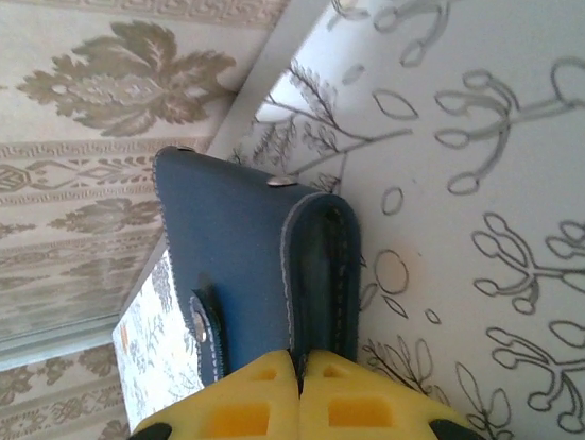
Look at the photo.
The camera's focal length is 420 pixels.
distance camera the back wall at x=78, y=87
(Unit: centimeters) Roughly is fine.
about 14 cm
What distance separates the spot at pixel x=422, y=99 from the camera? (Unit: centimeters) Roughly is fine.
about 7 cm
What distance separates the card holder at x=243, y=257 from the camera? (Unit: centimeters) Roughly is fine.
about 10 cm
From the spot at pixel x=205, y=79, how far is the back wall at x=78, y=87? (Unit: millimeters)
about 45 mm
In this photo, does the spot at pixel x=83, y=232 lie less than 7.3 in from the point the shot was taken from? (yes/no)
no
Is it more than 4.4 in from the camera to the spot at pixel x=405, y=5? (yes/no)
no
